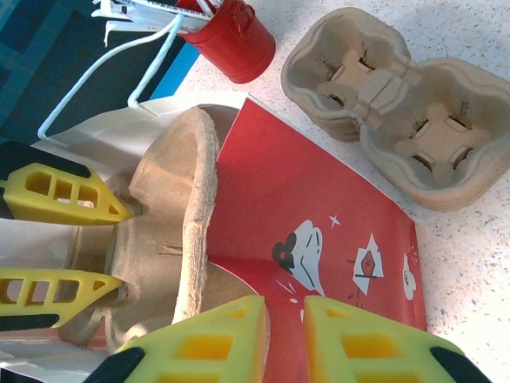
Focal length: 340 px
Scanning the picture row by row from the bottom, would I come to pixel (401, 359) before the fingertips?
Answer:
Yes.
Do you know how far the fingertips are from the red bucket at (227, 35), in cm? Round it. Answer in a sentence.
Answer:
The Euclidean distance from the gripper fingertips to the red bucket is 41 centimeters.
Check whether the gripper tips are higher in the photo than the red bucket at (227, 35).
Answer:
No.
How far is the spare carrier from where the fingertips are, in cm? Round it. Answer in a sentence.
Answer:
From the fingertips, the distance to the spare carrier comes to 25 centimeters.
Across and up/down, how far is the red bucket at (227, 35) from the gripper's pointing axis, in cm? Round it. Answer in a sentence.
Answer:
To center the red bucket at (227, 35) on the tool axis, the gripper moves 7 centimeters left and 5 centimeters up.
